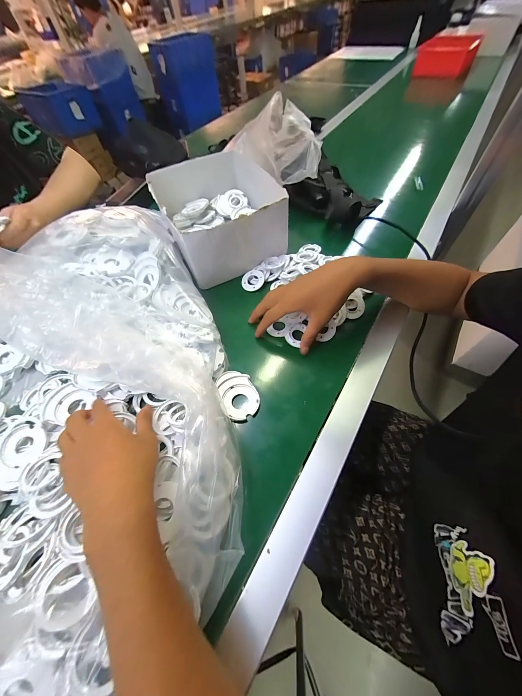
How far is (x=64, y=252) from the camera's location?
0.398 m

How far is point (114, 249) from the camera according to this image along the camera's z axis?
0.424 meters

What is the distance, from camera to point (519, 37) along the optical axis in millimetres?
1040

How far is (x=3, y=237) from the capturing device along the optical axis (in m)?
0.465

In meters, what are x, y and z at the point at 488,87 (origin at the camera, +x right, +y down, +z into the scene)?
(1.062, -1.220, 1.129)

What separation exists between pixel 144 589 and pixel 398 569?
1.084 ft

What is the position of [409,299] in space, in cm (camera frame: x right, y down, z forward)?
(22.9, -7.5, 37.2)

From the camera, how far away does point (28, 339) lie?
0.333 m

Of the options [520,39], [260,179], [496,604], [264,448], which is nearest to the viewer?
[496,604]

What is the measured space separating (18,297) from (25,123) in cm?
60.9

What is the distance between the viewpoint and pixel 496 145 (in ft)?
1.407

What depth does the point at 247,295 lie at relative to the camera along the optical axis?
453mm

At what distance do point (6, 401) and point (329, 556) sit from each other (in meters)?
0.531

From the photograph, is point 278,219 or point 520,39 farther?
point 520,39

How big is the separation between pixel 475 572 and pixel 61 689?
1.102 ft

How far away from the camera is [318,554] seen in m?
0.360

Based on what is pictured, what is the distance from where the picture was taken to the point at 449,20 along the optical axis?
1.155 m

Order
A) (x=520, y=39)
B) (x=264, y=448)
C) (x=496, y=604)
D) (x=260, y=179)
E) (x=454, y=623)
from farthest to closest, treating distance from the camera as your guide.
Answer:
(x=520, y=39) → (x=260, y=179) → (x=264, y=448) → (x=454, y=623) → (x=496, y=604)

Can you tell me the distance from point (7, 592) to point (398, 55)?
2252 mm

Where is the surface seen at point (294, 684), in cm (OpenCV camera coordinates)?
(8.6, 86.2, 62.1)

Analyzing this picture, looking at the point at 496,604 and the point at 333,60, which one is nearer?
the point at 496,604

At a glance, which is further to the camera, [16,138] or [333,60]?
[333,60]

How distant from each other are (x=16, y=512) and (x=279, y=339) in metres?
0.377
